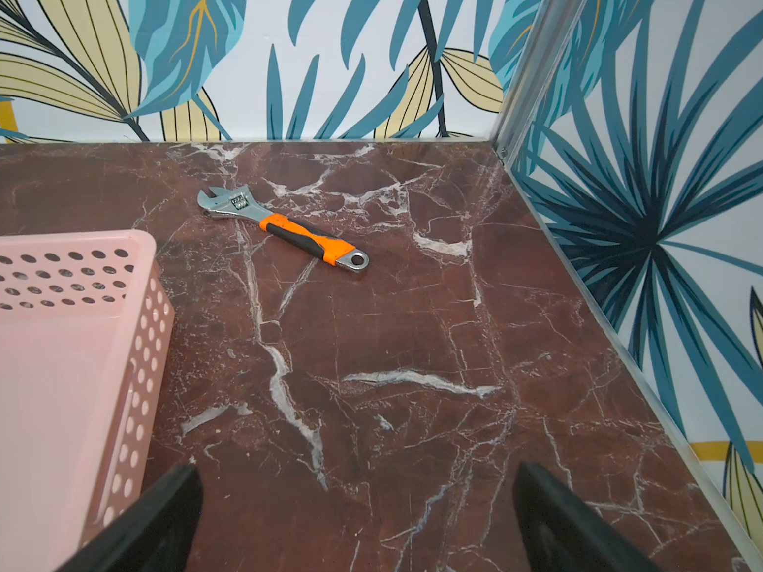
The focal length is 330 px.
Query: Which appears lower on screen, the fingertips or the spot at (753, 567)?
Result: The spot at (753, 567) is lower in the photo.
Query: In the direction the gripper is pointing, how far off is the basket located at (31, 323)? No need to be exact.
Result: Looks like 167mm.
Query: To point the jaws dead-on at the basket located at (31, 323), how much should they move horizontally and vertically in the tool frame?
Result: The gripper should go 269mm left and 56mm down.
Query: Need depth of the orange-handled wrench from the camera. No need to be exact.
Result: About 361mm from the camera.
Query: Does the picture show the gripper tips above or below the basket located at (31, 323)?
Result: In the picture, the gripper tips are below the basket located at (31, 323).
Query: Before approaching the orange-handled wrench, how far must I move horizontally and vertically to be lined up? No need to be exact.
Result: Correction is 138mm left and 5mm up.
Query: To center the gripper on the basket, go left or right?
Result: Left, I think.
